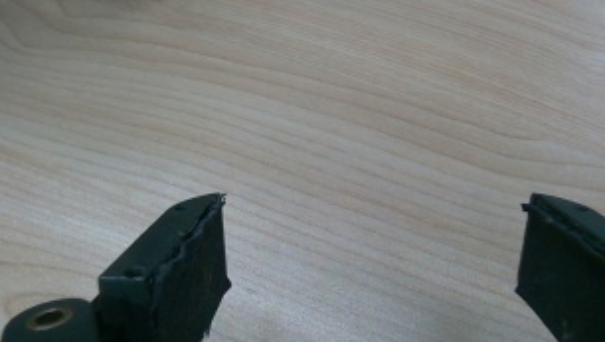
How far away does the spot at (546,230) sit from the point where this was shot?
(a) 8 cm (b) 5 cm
(a) 8 cm
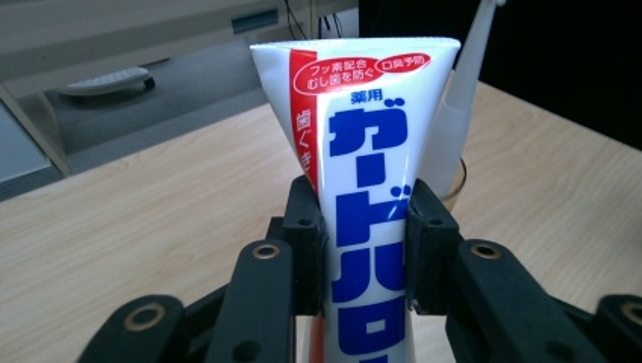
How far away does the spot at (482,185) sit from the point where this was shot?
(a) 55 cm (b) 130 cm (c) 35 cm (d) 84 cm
(c) 35 cm
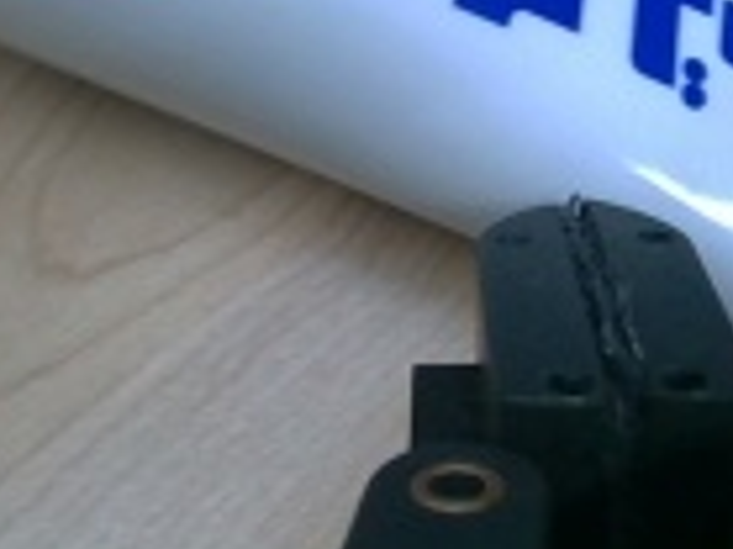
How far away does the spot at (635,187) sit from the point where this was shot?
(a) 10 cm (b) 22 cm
(a) 10 cm
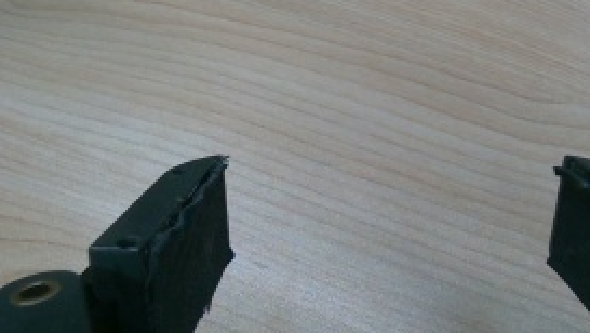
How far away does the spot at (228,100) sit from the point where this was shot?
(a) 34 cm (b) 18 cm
(b) 18 cm
